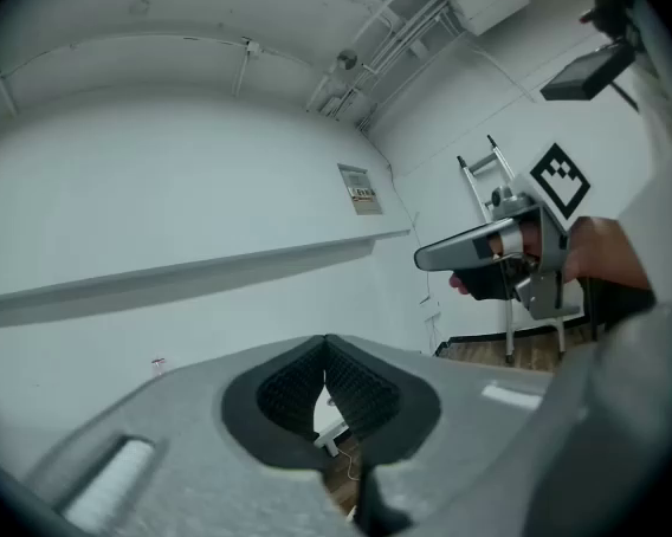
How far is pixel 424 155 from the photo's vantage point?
64.49 inches

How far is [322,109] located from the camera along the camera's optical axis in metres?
1.571

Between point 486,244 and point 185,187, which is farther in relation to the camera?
point 185,187

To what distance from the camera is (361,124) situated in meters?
1.974

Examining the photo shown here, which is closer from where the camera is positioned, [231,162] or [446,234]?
[231,162]

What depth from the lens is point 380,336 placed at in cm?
144.1

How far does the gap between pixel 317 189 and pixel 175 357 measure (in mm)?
1344

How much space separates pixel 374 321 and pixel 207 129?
1877 mm

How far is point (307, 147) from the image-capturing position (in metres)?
1.293

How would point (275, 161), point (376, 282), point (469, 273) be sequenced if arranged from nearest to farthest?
point (469, 273)
point (275, 161)
point (376, 282)

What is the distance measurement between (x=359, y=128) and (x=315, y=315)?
2.407m

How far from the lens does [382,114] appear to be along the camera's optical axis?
5.961ft

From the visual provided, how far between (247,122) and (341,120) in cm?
135.2

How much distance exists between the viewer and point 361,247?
1.556 metres

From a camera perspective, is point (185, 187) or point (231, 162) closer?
point (185, 187)

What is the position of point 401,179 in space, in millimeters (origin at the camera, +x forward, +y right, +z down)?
(1905, 795, -1049)

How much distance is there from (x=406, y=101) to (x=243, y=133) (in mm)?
1950

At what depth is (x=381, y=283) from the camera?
5.189ft

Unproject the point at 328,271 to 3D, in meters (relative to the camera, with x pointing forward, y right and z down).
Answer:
(1.287, -0.055, 0.022)

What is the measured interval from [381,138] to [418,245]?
1453 mm

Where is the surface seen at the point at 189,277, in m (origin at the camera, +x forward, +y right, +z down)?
(0.758, -0.747, 0.062)

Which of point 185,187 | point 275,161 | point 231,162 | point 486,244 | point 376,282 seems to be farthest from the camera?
point 376,282

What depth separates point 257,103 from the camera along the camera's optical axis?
1094 mm
